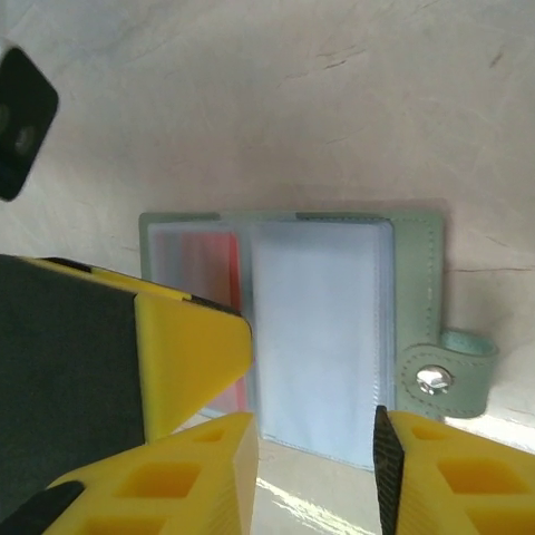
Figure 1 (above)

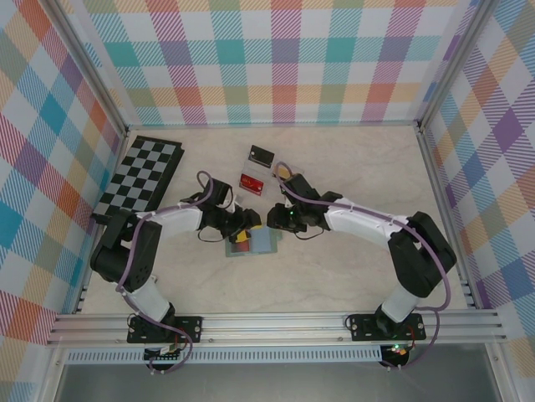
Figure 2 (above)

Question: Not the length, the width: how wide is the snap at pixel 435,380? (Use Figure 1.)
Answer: The estimated width of the snap at pixel 435,380 is 1.2 centimetres.

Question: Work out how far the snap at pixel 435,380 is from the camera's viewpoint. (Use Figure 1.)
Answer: The distance between the lens and the snap at pixel 435,380 is 15.2 centimetres.

